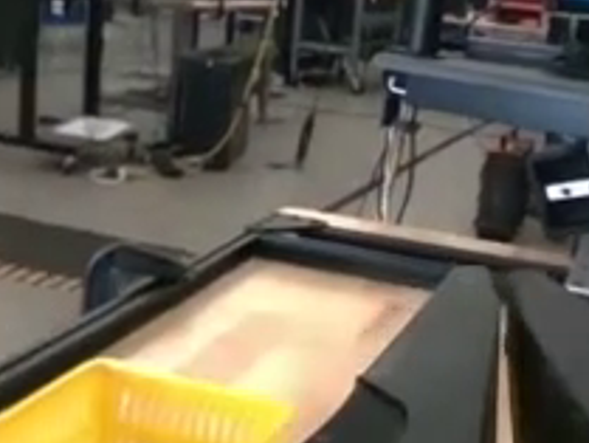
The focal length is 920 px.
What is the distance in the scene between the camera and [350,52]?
568.8 cm

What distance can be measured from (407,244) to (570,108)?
38.5 centimetres

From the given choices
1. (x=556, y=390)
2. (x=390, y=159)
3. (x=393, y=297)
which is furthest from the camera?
(x=390, y=159)

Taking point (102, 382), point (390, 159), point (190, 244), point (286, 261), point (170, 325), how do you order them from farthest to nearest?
point (190, 244) → point (390, 159) → point (286, 261) → point (170, 325) → point (102, 382)

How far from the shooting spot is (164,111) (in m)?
5.152

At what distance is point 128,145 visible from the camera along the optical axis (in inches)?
182.02

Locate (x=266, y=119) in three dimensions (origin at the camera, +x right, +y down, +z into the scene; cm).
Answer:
(-15.0, -60.3, 543.5)

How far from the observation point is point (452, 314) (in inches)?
3.57

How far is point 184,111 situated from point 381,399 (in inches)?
183.04

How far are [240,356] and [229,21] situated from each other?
189.85 inches

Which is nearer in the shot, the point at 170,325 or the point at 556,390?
the point at 556,390

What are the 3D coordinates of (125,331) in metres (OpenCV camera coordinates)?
(-0.113, 0.074, 0.658)

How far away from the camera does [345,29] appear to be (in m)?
5.729

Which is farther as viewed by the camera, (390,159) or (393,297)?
(390,159)

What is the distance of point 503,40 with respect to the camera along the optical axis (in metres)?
1.346

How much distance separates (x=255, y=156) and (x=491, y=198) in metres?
1.630

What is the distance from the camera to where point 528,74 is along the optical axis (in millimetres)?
1207

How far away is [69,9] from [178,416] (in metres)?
4.829

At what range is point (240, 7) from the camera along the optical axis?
504.7cm

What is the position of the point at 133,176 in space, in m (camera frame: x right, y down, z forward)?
(-0.731, -0.218, 4.401)

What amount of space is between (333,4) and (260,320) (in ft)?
17.006

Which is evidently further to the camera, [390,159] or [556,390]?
[390,159]

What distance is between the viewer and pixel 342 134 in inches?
204.35
